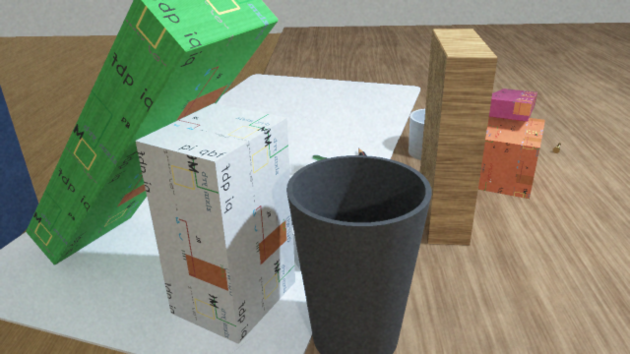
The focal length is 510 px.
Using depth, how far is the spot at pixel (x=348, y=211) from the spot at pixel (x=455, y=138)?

10.5 cm

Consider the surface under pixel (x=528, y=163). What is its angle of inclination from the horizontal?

90°

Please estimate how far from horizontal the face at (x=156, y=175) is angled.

90°

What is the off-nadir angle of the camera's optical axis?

62°

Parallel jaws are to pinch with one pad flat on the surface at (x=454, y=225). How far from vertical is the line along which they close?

90°

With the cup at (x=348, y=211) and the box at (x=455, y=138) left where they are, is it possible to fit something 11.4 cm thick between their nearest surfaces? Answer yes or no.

no

